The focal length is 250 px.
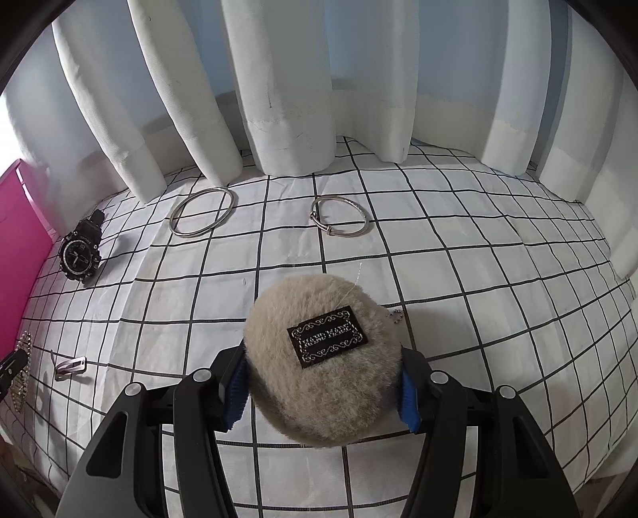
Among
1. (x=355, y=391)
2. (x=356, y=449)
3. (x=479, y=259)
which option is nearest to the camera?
(x=355, y=391)

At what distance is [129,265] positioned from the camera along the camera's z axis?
18.7 cm

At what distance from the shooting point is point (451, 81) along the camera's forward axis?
0.197m

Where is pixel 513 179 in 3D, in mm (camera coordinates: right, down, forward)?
(262, -124, 236)

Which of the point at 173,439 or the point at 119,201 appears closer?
the point at 173,439

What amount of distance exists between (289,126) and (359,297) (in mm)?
175

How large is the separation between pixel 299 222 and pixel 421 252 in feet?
0.331

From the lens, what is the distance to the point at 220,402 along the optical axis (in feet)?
0.226

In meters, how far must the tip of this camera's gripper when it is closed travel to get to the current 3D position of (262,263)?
0.077

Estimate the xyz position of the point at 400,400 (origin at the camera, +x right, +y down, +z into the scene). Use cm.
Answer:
(3.2, 5.0, 8.2)

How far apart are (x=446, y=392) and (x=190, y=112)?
0.271m

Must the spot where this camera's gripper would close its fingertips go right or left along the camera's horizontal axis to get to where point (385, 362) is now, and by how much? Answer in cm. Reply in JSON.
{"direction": "right", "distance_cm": 2.4}

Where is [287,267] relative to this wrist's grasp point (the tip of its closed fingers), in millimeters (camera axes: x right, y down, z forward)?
(-24, -39, 44)

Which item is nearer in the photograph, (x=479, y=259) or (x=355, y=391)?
(x=355, y=391)

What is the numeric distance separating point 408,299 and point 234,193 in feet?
0.640

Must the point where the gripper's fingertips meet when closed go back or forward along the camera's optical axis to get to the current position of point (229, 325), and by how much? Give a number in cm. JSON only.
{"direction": "forward", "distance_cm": 2.0}

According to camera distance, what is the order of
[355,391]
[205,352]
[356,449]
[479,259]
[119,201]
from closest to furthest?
[355,391], [356,449], [205,352], [479,259], [119,201]

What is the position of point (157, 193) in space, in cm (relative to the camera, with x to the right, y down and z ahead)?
(-20.3, -9.8, 24.9)

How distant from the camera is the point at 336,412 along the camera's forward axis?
76 millimetres

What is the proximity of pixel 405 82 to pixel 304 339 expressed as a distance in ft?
0.762

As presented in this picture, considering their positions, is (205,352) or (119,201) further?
(119,201)

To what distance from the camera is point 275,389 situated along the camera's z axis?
82mm

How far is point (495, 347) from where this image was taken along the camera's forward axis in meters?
0.125

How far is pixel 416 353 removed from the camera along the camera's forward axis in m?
0.093

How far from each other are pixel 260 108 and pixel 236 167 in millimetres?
84

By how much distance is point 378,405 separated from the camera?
7.8cm

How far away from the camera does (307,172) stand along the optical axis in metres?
0.236
